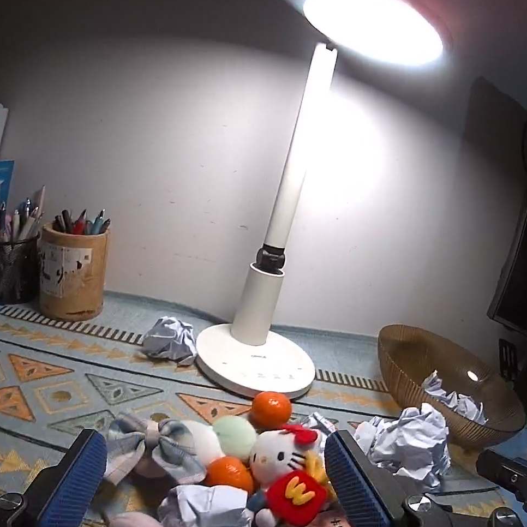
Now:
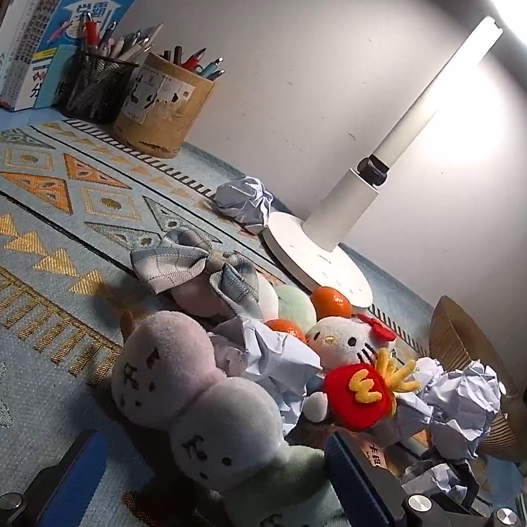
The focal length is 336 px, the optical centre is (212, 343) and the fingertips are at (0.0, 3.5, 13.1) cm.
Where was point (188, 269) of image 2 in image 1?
[134, 454]
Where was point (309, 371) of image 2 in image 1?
[235, 512]
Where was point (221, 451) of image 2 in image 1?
out of view
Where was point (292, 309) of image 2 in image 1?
[230, 440]
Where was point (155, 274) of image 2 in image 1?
[110, 471]
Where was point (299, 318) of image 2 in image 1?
[239, 445]
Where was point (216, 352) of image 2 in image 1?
[166, 523]
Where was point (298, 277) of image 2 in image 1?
[237, 390]
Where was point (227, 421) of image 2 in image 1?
out of view
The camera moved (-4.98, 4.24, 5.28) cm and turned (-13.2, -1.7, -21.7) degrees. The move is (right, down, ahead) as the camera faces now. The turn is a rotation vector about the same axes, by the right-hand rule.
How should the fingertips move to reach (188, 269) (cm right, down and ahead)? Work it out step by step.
Match in image 1: (134, 454)
Lens distortion: too large to triangulate
Depth ≈ 18.0 cm
Right of the camera = (x - centre x) × depth / focal length = (188 - 212) × 18.0 / 336 = -1.3 cm
Down from the camera = (y - centre y) × depth / focal length = (269 - 343) × 18.0 / 336 = -4.0 cm
From the fingertips = (right, down, depth) - fingertips = (-1.3, -4.0, 18.0) - (0.0, 3.5, 13.1) = (-1.3, -7.5, 4.9) cm
Would the fingertips close on that exact spot? no
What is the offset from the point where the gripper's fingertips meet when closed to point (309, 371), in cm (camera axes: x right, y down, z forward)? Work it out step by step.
Match in image 1: (235, 512)
Lens distortion: noticeable, but triangulation still works here
Without the rotation = (235, 512) rotated by (13.2, 1.7, 21.7) degrees = (197, 424)
Disparity in x = 197 - 309 = -112 px
Pixels from centre = 197 - 212 = -15 px
Depth = (focal length × move right - pixels from centre × move ahead) / disparity = (336 × (-4.98) - (-15) × 5.28) / (-112) = (-1673.28 - (-79.2)) / (-112) = -1594.08 / (-112) = 14.2 cm
Right of the camera = (x - centre x) × depth / focal length = (309 - 212) × 14.2 / 336 = 4.1 cm
Down from the camera = (y - centre y) × depth / focal length = (371 - 343) × 14.2 / 336 = 1.2 cm
From the fingertips = (right, down, depth) - fingertips = (4.1, 1.2, 14.2) - (0.0, 3.5, 13.1) = (4.1, -2.3, 1.1) cm
Would the fingertips close on that exact spot? no
